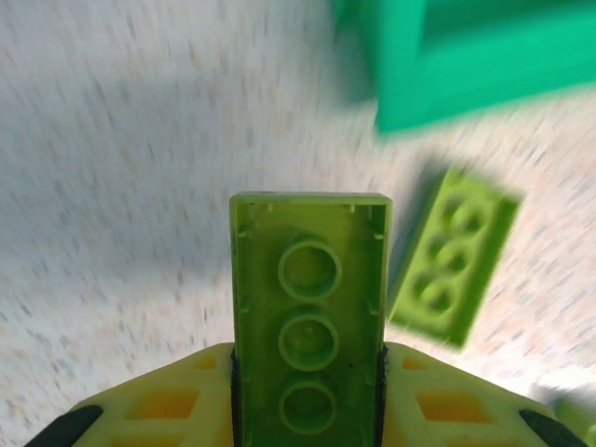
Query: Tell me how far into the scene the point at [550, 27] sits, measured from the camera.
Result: around 11.0 centimetres
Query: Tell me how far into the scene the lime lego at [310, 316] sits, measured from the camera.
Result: around 7.9 centimetres
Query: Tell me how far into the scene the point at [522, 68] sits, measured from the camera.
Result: around 11.7 centimetres
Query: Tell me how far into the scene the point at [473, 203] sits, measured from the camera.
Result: around 14.9 centimetres
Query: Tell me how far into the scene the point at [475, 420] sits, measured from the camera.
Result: around 6.4 centimetres
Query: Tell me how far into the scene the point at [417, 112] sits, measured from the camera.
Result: around 12.0 centimetres
